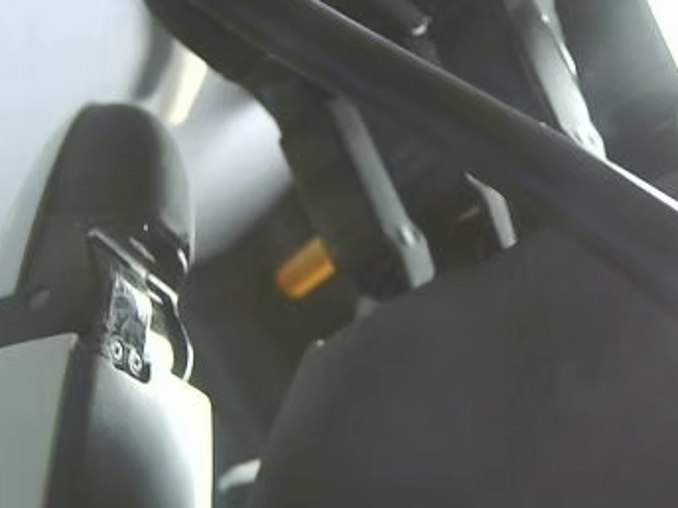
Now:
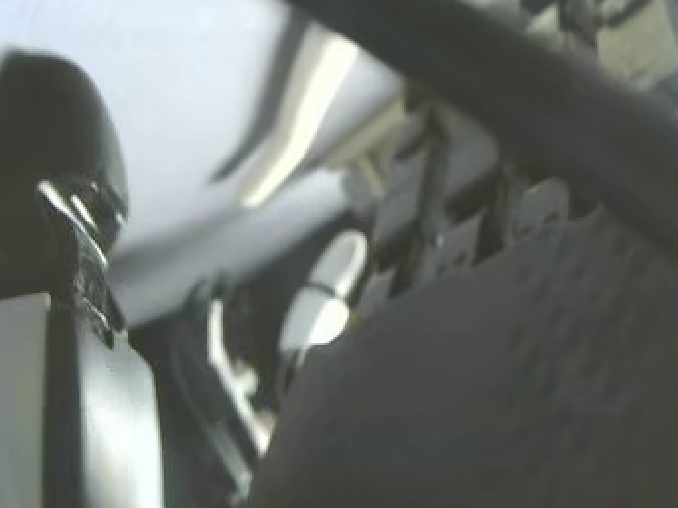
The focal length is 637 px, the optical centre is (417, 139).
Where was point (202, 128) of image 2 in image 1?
[92, 34]
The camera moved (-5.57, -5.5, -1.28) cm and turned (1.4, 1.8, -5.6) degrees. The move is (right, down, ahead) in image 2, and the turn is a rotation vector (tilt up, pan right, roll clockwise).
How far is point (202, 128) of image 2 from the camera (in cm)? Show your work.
Match in image 1: (92, 34)
Lens distortion: small
Without the rotation = (92, 34) rotated by (-1.4, -1.8, 5.6) degrees = (79, 16)
Parallax in x = 79 − 202 = -123 px
Pixels from centre = 79 − 417 = -338 px
Depth = (focal length × move right − pixels from centre × move ahead) ÷ parallax = (637 × (-5.57) − (-338) × (-1.28)) ÷ (-123) = (-3548.09 − 432.64) ÷ (-123) = -3980.73 ÷ (-123) = 32.4 cm
